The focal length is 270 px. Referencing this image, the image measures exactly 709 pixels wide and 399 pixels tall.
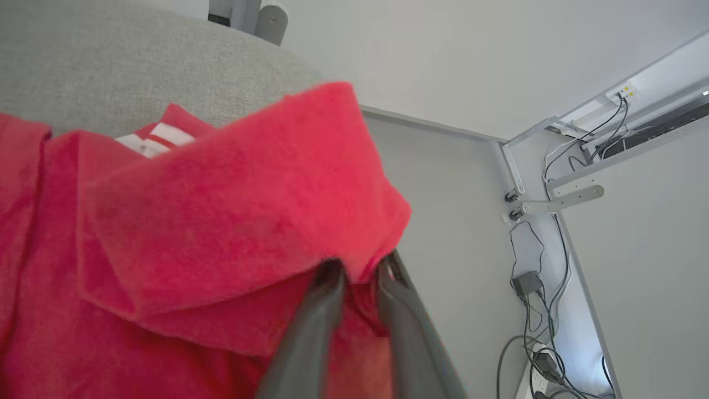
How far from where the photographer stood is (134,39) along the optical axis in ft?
0.67

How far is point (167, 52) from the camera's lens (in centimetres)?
21.0

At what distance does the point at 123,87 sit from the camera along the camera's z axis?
196 mm

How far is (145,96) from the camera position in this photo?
0.20 metres

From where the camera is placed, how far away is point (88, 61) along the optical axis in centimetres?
19.2

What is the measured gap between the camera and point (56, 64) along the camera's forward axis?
0.585 feet

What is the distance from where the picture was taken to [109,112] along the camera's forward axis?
7.26 inches

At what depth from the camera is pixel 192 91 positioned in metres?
0.21

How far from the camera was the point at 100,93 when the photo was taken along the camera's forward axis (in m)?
0.19
